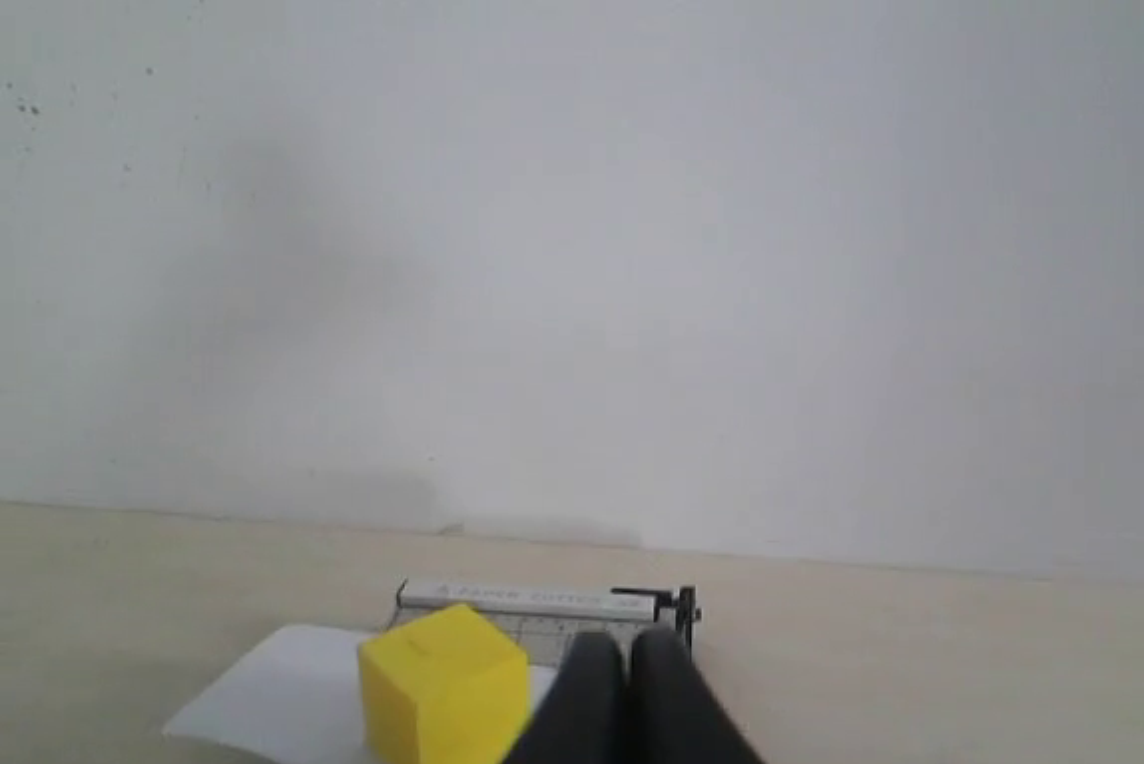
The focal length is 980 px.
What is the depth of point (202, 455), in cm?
79.8
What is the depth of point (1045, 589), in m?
0.734
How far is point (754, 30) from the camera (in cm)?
61.4
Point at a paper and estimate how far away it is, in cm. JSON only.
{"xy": [286, 707], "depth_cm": 53.9}
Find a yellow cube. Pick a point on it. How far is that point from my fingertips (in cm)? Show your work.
Where the fingertips would meet: at (628, 704), depth ≈ 12.1 cm
Yellow cube: at (445, 679), depth ≈ 47.0 cm
Ahead = object depth − fingertip depth = 47.0 − 12.1 = 34.9 cm
Right of the fingertips ≈ -8.7 cm
Down from the fingertips ≈ 8.7 cm
Straight-line distance = √(ahead² + right² + down²) = √(34.9² + (-8.7)² + 8.7²) = 37.0 cm
